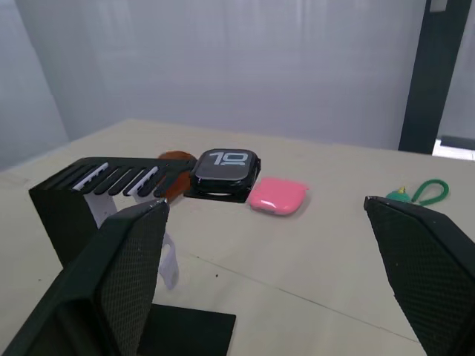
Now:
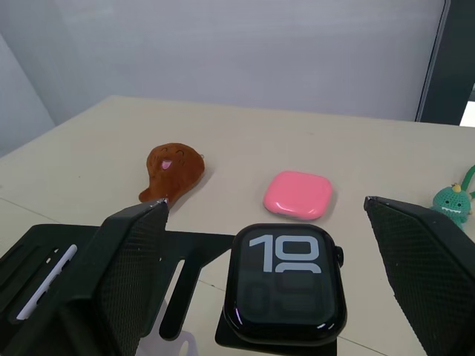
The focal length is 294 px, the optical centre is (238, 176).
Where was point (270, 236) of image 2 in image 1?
[222, 153]
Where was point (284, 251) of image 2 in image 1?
[228, 158]
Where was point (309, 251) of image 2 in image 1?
[241, 158]
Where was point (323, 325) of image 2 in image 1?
[240, 181]
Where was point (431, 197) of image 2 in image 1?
hidden
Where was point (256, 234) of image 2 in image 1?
[214, 151]
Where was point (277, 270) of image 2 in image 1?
[221, 164]
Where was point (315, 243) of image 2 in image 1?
[246, 155]
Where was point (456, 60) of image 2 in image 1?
[423, 101]
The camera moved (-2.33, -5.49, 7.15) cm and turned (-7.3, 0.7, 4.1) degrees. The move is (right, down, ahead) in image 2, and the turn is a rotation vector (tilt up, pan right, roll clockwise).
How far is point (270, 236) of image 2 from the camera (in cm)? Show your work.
Match in image 1: (222, 153)
Lens distortion: small
Corrected for the turn = (222, 153) rotated by (7.3, -0.7, -4.1) degrees = (215, 116)
Shift in y = 116 − 236 = -120 px
Pixels from centre = 116 − 176 = -60 px
Depth = (focal length × move down − pixels from centre × move ahead) ÷ shift = (294 × (-5.49) − (-60) × 7.15) ÷ (-120) = (-1614.06 − (-429)) ÷ (-120) = -1185.06 ÷ (-120) = 9.9 cm
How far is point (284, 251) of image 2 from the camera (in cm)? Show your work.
Match in image 1: (228, 158)
Lens distortion: small
Corrected for the turn = (228, 158) rotated by (7.3, -0.7, -4.1) degrees = (222, 121)
Shift in y = 121 − 251 = -130 px
Pixels from centre = 121 − 176 = -55 px
Depth = (focal length × move down − pixels from centre × move ahead) ÷ shift = (294 × (-5.49) − (-55) × 7.15) ÷ (-130) = (-1614.06 − (-393.25)) ÷ (-130) = -1220.81 ÷ (-130) = 9.4 cm
